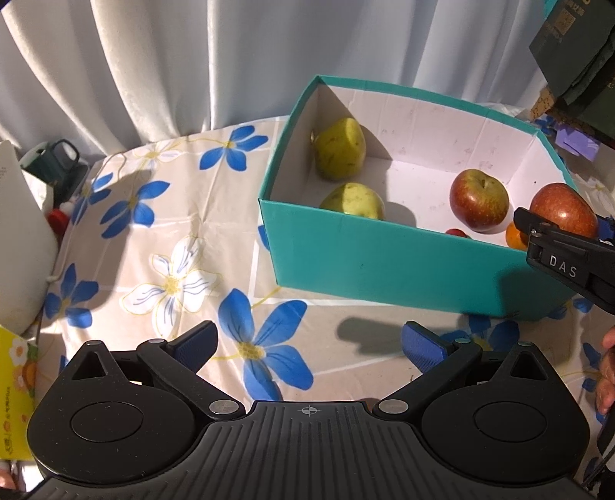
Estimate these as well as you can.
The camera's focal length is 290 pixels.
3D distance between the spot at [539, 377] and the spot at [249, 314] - 22.2 cm
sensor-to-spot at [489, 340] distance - 22.3 cm
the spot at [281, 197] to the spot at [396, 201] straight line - 15.4 cm
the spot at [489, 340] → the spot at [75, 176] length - 63.2 cm
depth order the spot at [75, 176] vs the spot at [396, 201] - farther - the spot at [75, 176]
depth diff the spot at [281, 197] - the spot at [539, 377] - 15.8 cm
